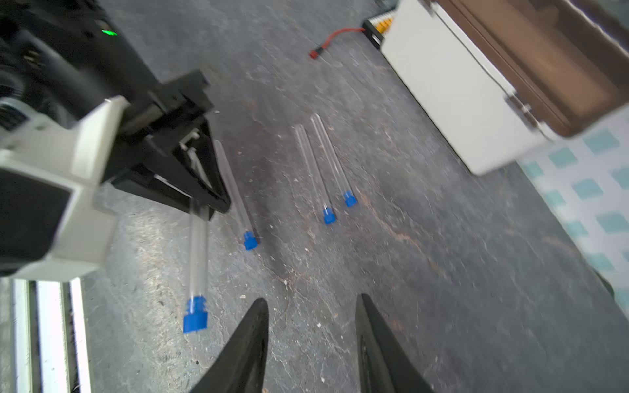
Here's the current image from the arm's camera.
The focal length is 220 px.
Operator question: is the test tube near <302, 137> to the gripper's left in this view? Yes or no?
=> Yes.
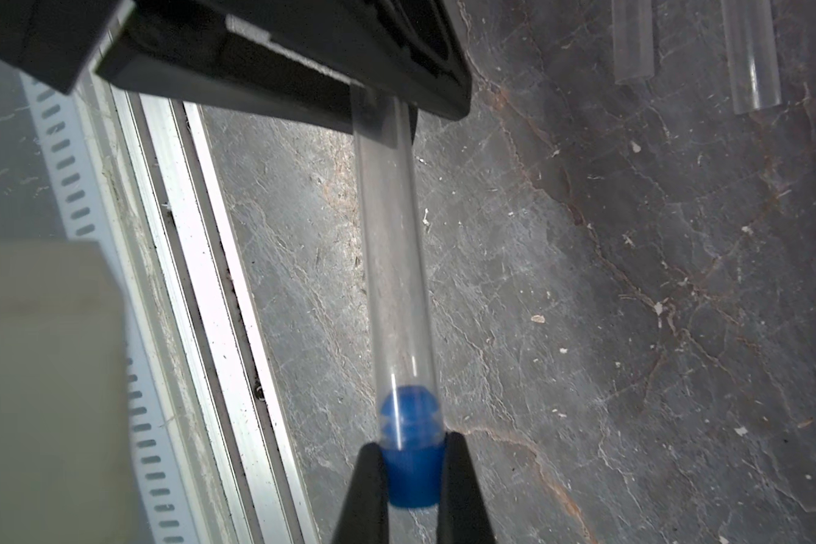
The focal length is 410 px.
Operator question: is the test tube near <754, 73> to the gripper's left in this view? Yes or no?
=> No.
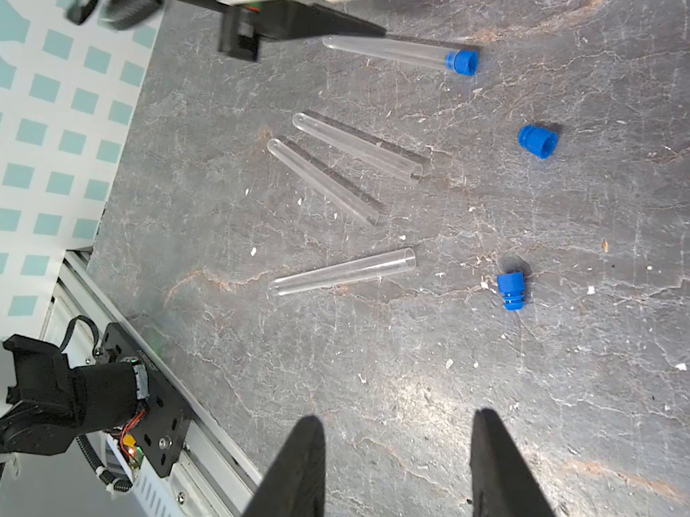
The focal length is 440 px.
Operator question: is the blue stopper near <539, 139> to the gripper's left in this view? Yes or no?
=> No.
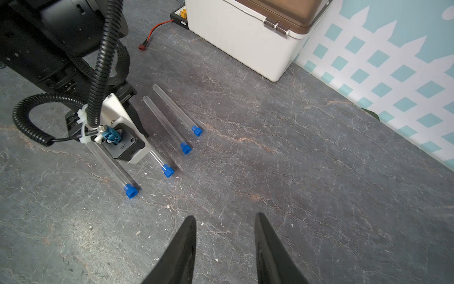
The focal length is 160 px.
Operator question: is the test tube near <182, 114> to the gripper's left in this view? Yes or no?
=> Yes.
